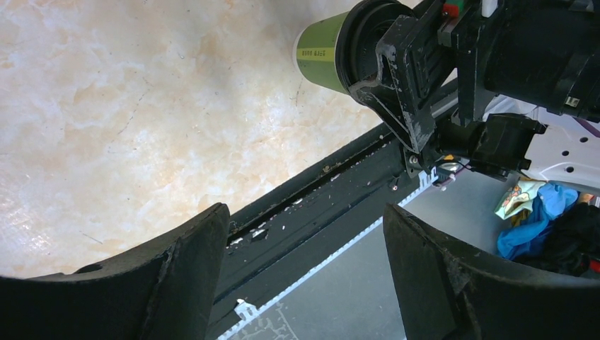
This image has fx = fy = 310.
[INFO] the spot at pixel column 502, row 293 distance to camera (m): 0.058
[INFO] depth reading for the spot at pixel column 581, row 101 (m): 0.140
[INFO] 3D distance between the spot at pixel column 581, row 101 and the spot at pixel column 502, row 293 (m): 0.134
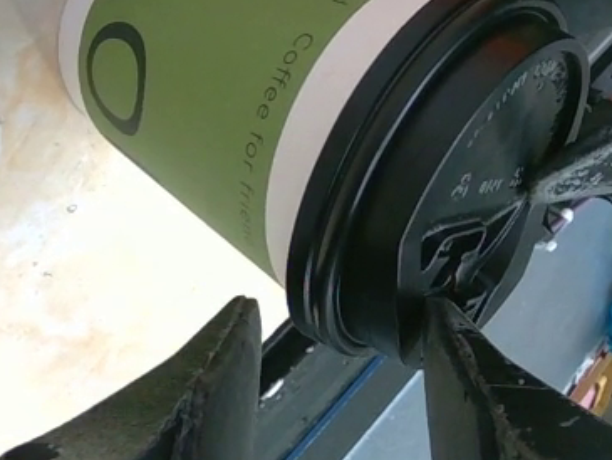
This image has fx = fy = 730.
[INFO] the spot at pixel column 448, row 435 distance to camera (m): 0.103
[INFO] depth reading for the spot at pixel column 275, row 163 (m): 0.139
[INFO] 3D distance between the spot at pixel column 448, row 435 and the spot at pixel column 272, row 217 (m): 0.056
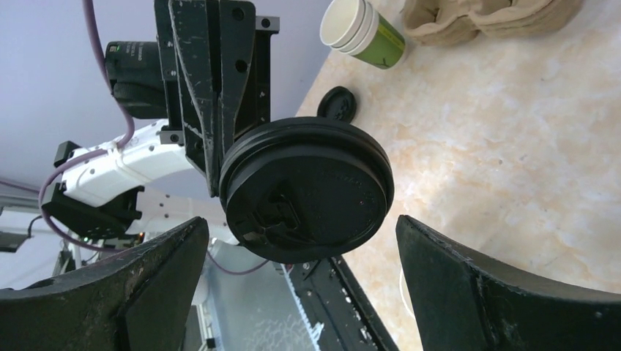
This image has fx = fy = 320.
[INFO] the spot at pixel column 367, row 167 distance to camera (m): 0.141
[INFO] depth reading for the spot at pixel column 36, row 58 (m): 0.578
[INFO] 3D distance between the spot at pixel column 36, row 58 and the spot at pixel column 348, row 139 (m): 0.714
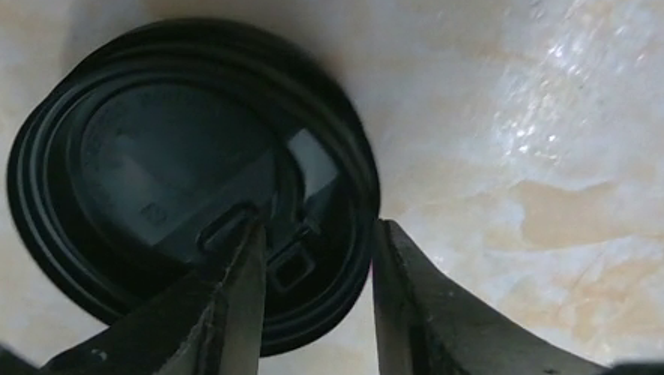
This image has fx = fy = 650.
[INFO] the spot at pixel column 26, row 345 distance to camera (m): 0.266
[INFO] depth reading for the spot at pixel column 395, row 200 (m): 0.207
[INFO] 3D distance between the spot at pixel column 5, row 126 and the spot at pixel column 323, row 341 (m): 0.137
